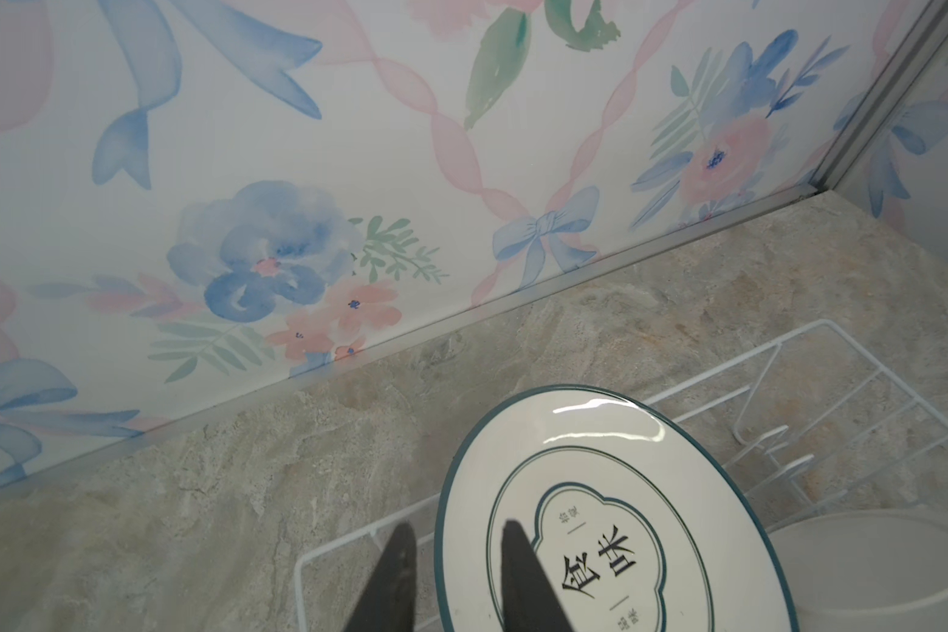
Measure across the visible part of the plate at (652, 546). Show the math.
Actual span ≈ 19.5 cm
Opposite edges: (437, 524), (759, 524)
Span in pixels = 759 − 437 = 322 px
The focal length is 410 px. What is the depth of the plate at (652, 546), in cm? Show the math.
Distance from the camera = focal length × actual span ÷ span in pixels = 410 × 19.5 ÷ 322 = 24.8 cm
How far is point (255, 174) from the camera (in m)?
0.318
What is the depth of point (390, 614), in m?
0.067
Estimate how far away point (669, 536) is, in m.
0.254
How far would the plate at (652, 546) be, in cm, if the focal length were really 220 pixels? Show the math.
Distance from the camera = focal length × actual span ÷ span in pixels = 220 × 19.5 ÷ 322 = 13.3 cm
